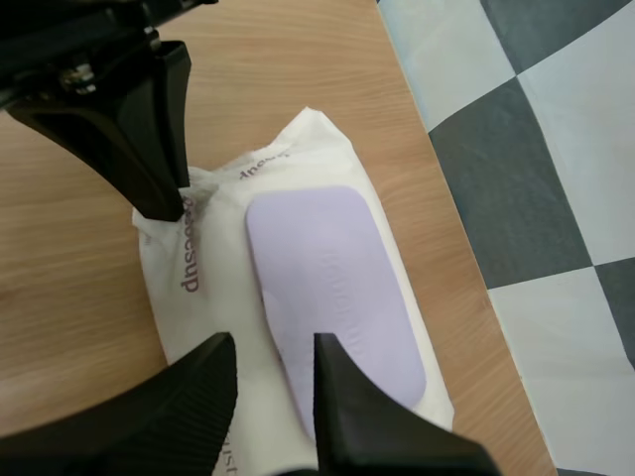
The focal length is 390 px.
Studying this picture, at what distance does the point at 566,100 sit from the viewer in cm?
27.2

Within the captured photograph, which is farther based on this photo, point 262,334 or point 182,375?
point 262,334

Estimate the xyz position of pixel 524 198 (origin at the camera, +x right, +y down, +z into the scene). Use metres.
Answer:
(0.163, -0.035, 0.305)

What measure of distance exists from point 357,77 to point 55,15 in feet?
0.882

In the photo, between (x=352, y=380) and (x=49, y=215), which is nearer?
(x=352, y=380)

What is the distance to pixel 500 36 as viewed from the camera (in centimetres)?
29.7

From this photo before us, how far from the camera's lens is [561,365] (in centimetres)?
30.0

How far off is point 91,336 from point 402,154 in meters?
0.264

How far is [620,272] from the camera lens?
0.260 m

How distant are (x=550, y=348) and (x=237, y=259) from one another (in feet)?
0.893

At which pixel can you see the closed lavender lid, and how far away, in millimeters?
(331, 287), 170 millimeters

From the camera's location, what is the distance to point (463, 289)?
0.323 m

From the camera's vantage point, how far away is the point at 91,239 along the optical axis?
0.656 ft

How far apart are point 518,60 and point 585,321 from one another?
20.3 cm

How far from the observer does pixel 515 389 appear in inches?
12.51

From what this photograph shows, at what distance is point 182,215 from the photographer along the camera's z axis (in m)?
0.190

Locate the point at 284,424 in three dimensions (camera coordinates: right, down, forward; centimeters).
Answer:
(-1.4, 7.2, 15.0)

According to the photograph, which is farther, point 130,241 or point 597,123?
point 597,123
